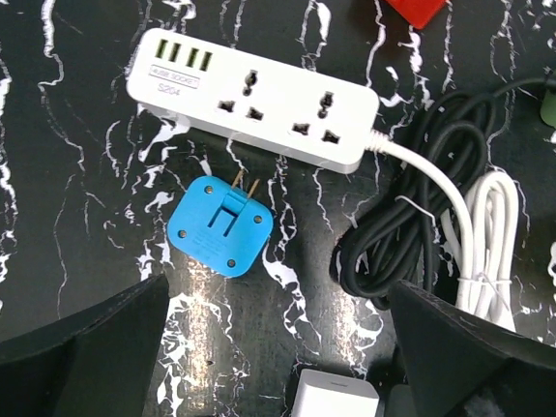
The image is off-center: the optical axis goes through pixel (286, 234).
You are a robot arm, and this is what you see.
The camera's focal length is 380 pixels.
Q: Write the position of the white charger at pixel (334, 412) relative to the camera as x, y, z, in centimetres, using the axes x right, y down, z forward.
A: (3.2, 12.1, 25.4)
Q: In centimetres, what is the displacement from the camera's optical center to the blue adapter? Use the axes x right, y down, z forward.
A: (-4.5, -0.5, 26.2)
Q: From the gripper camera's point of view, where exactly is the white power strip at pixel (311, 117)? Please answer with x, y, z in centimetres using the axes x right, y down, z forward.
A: (1.5, -7.1, 22.8)
